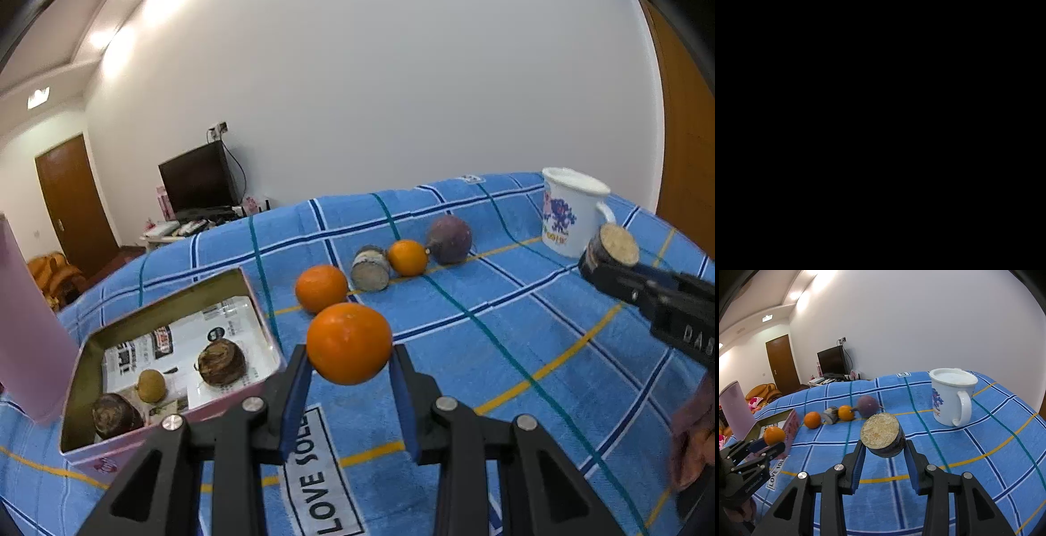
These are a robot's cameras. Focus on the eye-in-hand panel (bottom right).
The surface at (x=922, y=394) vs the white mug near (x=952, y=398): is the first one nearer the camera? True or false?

False.

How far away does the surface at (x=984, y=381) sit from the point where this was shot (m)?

About 0.268 meters.

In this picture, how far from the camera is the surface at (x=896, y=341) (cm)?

About 116.4 centimeters.

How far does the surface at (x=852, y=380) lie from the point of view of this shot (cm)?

About 158.2 centimeters.

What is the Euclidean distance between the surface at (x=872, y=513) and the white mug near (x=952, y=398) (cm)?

About 21.2 centimeters.

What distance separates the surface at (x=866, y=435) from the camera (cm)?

About 11.0 centimeters.

